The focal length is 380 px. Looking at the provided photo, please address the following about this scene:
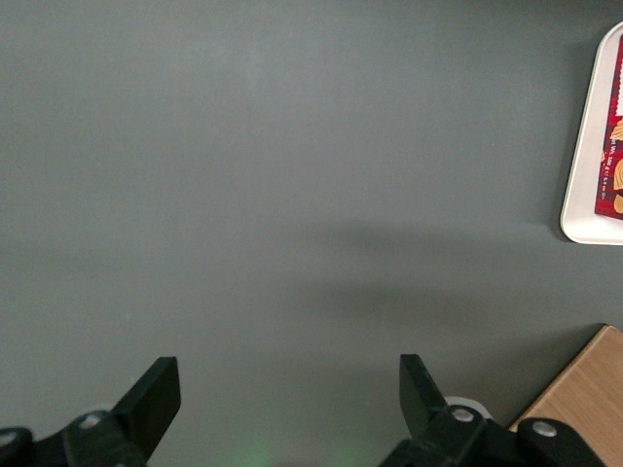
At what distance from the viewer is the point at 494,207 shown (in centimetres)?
49.6

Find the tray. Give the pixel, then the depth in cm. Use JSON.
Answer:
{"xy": [584, 209], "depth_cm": 49.0}

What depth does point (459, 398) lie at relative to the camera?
0.570 meters

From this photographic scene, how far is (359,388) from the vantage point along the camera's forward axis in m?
0.579

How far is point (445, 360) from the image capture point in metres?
0.560

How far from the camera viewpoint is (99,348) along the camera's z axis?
0.580m

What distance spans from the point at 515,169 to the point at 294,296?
1.113ft

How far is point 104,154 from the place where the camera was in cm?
49.8

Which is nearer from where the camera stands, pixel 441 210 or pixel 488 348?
pixel 441 210

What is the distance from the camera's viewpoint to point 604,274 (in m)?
0.515

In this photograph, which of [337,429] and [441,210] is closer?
[441,210]

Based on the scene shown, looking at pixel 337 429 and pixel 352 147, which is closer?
pixel 352 147

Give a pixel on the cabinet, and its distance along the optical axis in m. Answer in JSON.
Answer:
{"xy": [584, 399], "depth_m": 0.505}

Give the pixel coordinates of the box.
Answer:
[613, 146]

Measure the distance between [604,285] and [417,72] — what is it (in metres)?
0.390

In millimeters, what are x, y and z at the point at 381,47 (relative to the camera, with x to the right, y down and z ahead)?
(80, -230, 451)

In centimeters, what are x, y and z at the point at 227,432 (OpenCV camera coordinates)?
(-14.2, 31.7, 61.3)

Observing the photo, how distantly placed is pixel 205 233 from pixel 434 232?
1.025 ft

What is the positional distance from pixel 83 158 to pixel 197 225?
173 mm

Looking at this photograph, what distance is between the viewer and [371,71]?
1.503ft
